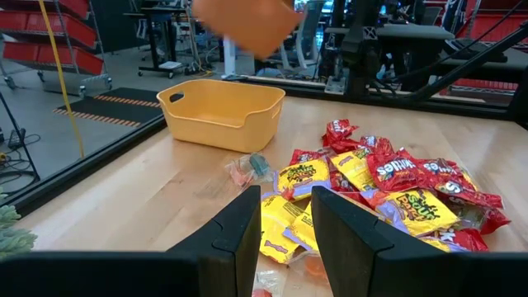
If an object sitting exactly at the photo's centre swapped places with the green plant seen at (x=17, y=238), which way would the green plant move, left or right?
A) left
B) right
-> B
If the wrist camera were aimed at the candy seen at (x=279, y=211), which way should it pan to aim at the green plant, right or left?
A) right
B) left
-> B
Would it be a mistake to say the green plant is farther from the camera than the candy seen at (x=279, y=211)?
A) yes
B) no
-> A
If a point cloud filter discards everything beyond a cutoff distance, which of the candy seen at (x=279, y=211) or the green plant could survive while the other is cut?
A) the candy
B) the green plant
-> B
